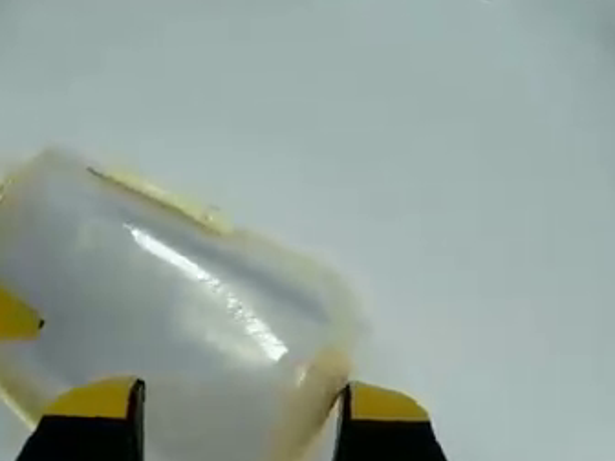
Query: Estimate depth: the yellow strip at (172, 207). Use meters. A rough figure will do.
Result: around 0.22 m
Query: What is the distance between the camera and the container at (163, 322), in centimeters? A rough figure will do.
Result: around 19 cm
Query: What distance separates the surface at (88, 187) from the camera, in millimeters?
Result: around 223 mm
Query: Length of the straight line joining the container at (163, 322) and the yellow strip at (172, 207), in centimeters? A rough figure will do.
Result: around 7 cm
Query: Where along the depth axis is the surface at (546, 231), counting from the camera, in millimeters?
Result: around 218 mm
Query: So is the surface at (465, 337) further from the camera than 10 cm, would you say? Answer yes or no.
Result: yes
